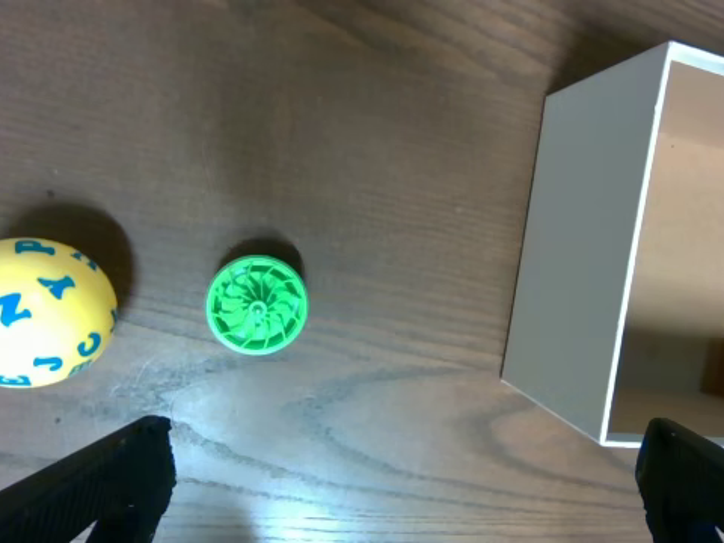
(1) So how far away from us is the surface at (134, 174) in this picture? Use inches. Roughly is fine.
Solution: The surface at (134, 174) sits 10in from the camera.
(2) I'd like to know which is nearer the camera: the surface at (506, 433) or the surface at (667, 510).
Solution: Of the surface at (506, 433) and the surface at (667, 510), nearest the camera position is the surface at (667, 510).
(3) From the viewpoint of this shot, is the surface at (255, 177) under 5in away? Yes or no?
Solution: No
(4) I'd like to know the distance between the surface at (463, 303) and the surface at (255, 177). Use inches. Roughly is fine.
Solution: In the real scene, the surface at (463, 303) and the surface at (255, 177) are separated by 6in, point to point.
